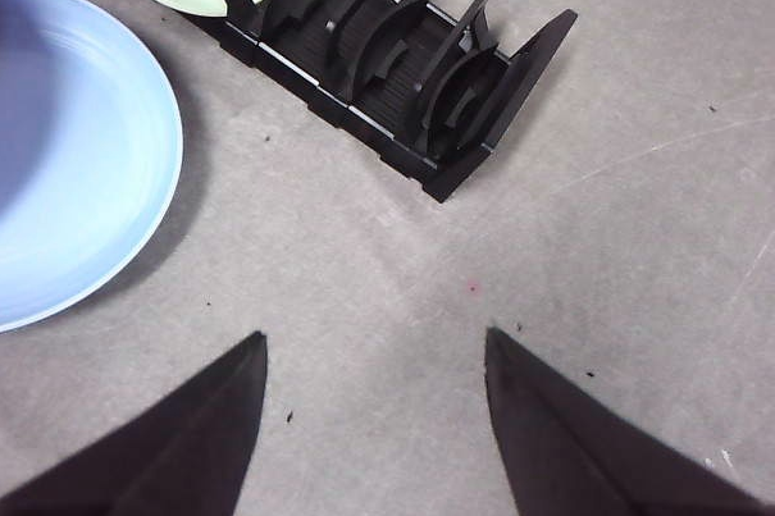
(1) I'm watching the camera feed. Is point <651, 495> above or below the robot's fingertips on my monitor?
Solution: Below.
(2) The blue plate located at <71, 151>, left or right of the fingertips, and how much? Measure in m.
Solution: 0.169 m to the left.
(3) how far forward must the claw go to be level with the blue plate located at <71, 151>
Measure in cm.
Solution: ~20.8 cm.
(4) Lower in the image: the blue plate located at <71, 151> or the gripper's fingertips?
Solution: The gripper's fingertips.
